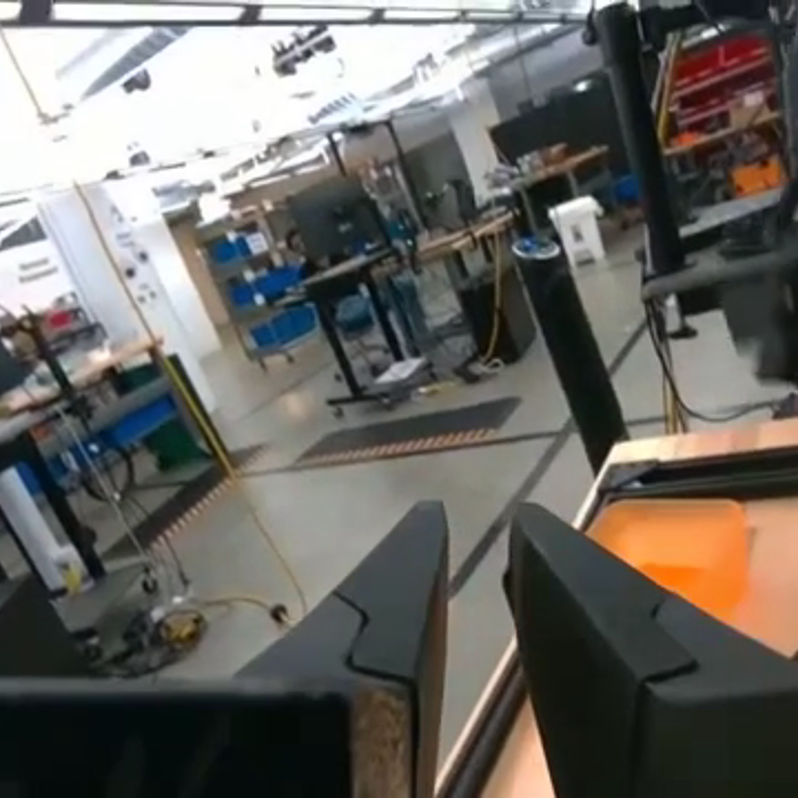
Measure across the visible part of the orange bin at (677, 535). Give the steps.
True size: about 12.6 cm
Edge pixels: (623, 500), (746, 571)
Apparent size = sqrt((746 - 623)^2 + (571 - 500)^2) = 142 px
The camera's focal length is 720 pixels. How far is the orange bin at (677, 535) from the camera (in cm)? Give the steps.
Depth = focal length * true size / apparent size = 720 * 12.6 / 142 = 63.9 cm
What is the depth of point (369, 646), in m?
0.063
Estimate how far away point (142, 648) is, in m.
2.770
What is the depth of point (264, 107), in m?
5.652
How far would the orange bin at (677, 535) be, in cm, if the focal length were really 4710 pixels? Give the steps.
Depth = focal length * true size / apparent size = 4710 * 12.6 / 142 = 417.9 cm
